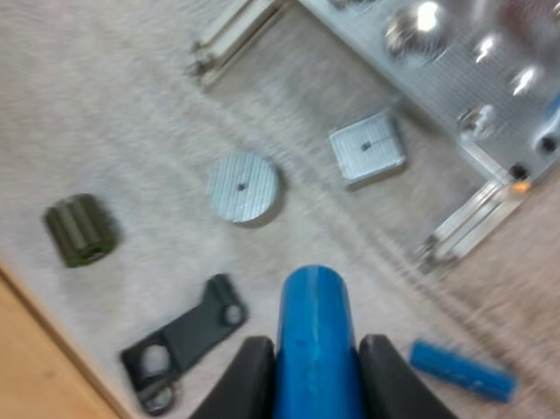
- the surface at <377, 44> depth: 341 mm
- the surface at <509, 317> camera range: 348 mm
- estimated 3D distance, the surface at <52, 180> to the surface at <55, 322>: 112 mm
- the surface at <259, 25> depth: 412 mm
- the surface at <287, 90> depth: 409 mm
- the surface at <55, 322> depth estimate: 417 mm
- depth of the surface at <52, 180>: 440 mm
